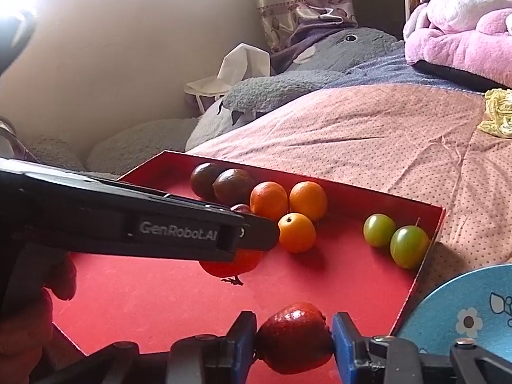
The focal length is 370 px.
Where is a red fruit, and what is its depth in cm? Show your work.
Location: (293, 337)
Endpoints: (283, 309), (301, 373)
Size in the image = sqrt((301 - 283)^2 + (373 - 309)^2) = 66 px
Physical size: about 2.4 cm
Distance from the camera = focal length * physical size / size in the image = 370 * 2.4 / 66 = 13.5 cm
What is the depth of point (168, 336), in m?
0.25
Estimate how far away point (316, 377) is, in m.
0.21
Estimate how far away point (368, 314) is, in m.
0.25
